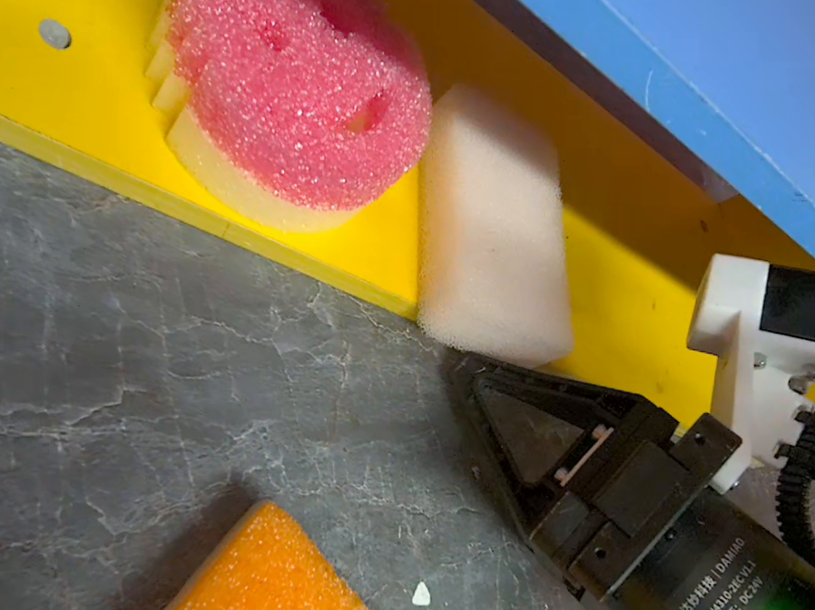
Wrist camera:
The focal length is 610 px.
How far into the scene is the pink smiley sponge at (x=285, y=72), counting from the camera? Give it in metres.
about 0.203 metres
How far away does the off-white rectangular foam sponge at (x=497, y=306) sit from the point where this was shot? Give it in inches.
about 10.2 inches
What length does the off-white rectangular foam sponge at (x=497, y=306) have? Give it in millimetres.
about 114 millimetres
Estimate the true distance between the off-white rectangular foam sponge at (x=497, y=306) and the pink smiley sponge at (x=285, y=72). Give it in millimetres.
about 120 millimetres
